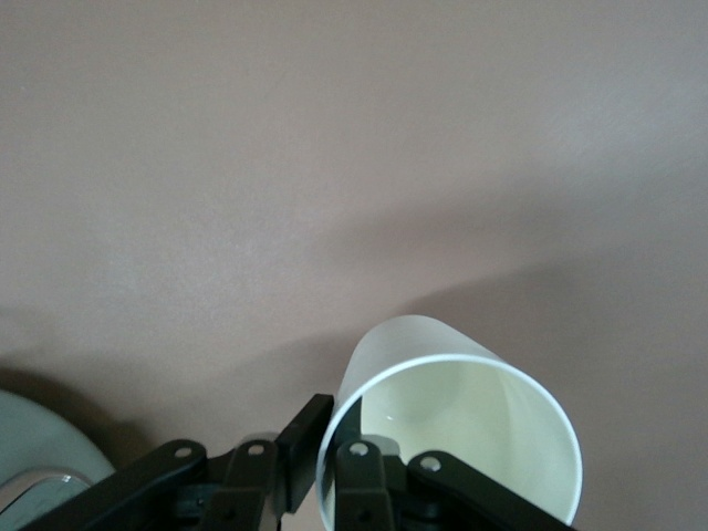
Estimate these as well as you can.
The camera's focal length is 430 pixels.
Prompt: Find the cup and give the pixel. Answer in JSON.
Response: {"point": [465, 409]}

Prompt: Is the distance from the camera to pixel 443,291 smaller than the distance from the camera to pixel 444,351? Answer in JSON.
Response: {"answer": false}

